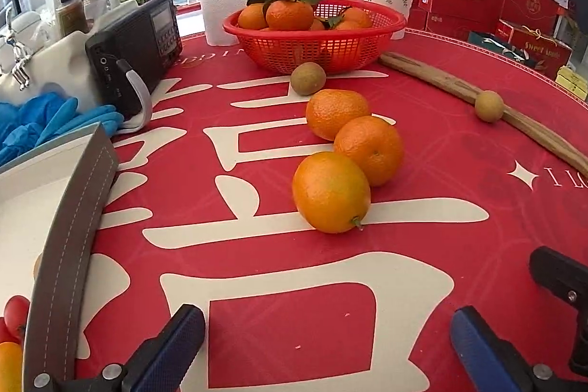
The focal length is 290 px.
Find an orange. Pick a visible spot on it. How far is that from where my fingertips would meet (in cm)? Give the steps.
Where the fingertips would meet: at (326, 302), depth ~ 13.1 cm
Orange: at (330, 189), depth ~ 11.7 cm
Forward = object depth - fingertip depth = 11.7 - 13.1 = -1.4 cm
Right of the fingertips ~ 0.2 cm
Down from the fingertips ~ -4.9 cm
Straight-line distance = sqrt(forward**2 + right**2 + down**2) = sqrt((-1.4)**2 + 0.2**2 + (-4.9)**2) = 5.1 cm
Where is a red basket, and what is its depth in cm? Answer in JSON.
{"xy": [277, 51], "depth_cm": 20.1}
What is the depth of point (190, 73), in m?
0.255
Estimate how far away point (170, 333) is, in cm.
8.5
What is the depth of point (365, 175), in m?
0.139
